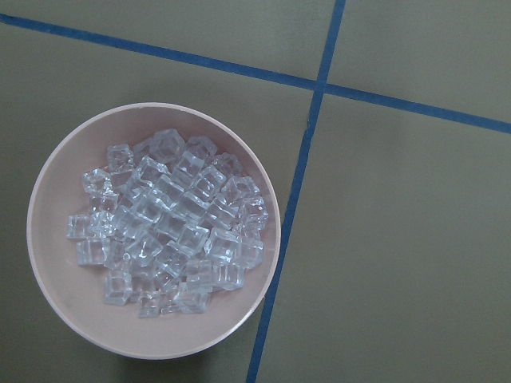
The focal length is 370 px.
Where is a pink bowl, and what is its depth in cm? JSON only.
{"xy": [72, 287], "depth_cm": 32.1}
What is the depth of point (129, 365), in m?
0.389
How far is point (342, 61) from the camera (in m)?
0.375
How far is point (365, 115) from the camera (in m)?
0.375
